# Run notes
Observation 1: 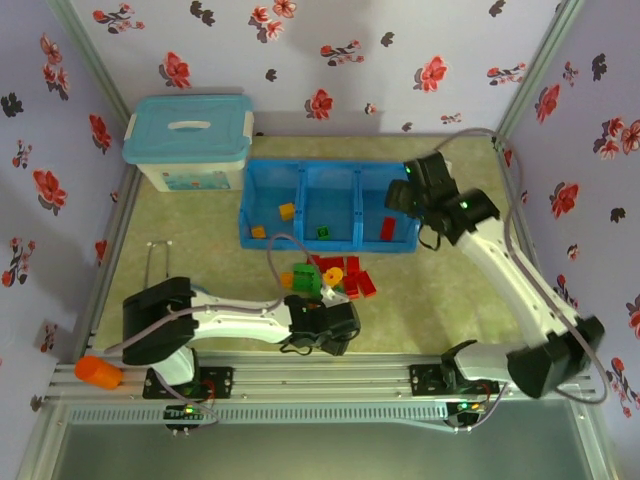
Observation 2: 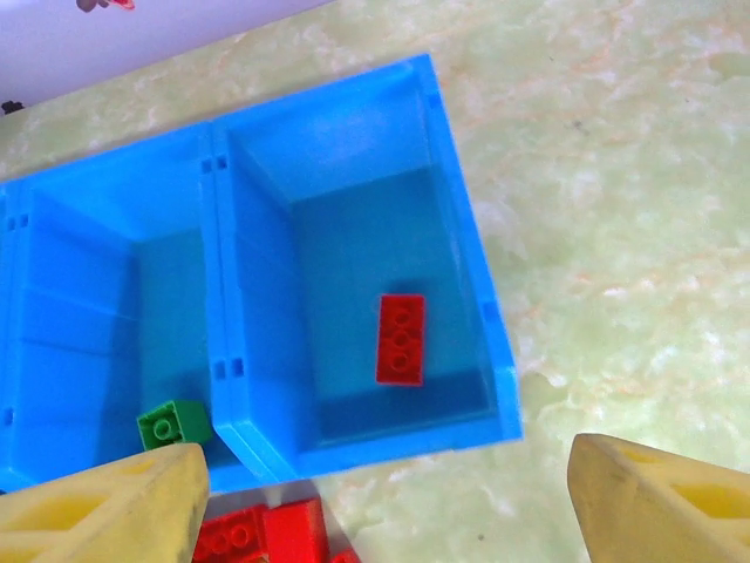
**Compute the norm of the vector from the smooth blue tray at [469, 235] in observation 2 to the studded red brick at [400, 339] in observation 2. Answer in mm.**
110 mm.

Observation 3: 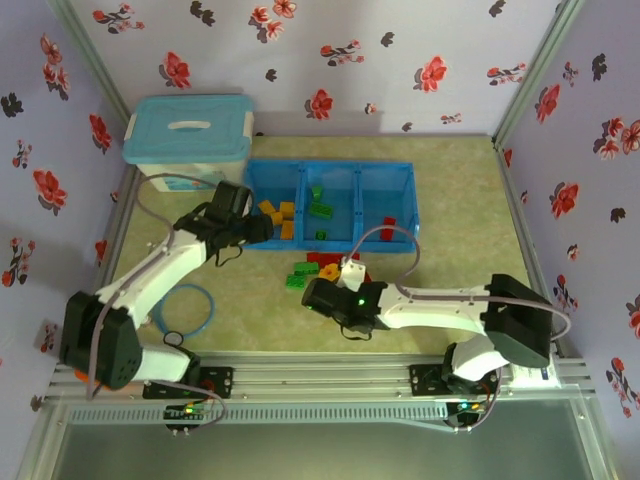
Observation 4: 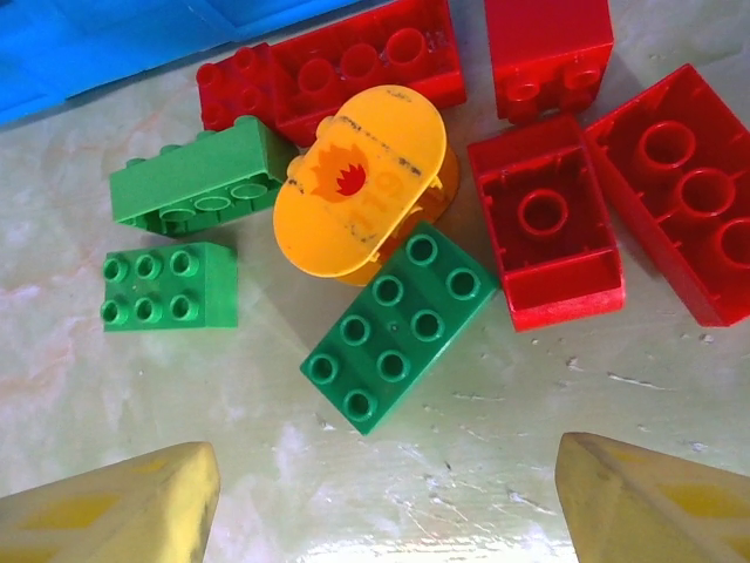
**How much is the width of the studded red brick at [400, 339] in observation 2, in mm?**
34 mm.

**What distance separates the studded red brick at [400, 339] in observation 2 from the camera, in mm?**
331 mm.

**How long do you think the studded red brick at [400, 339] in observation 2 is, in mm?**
65 mm.

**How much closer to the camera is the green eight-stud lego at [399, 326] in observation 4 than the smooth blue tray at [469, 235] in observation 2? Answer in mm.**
110 mm.

